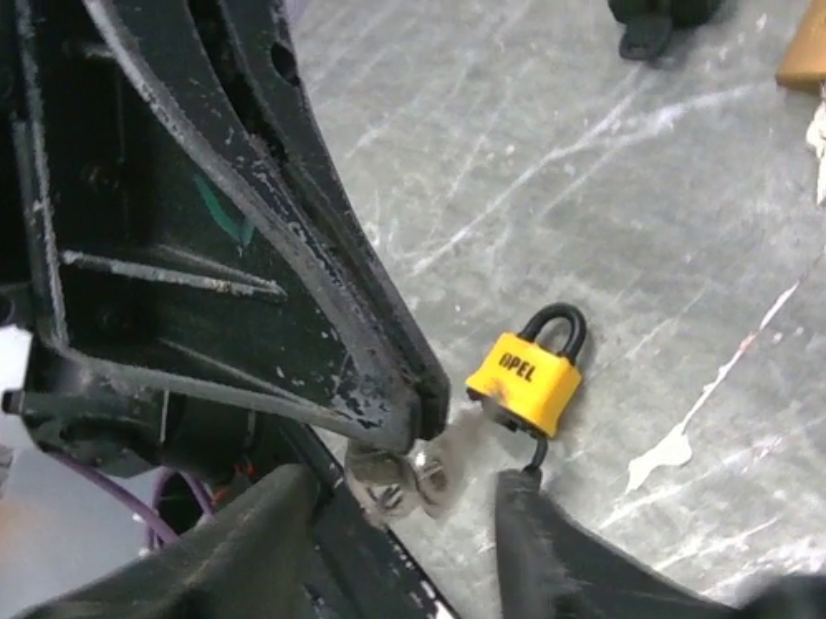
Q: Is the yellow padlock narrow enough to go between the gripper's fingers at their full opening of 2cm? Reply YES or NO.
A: NO
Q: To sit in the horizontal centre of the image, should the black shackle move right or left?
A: left
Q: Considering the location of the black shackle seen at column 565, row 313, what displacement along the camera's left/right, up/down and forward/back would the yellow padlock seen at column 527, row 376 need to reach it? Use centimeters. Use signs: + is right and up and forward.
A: (2.1, 3.2, 1.4)
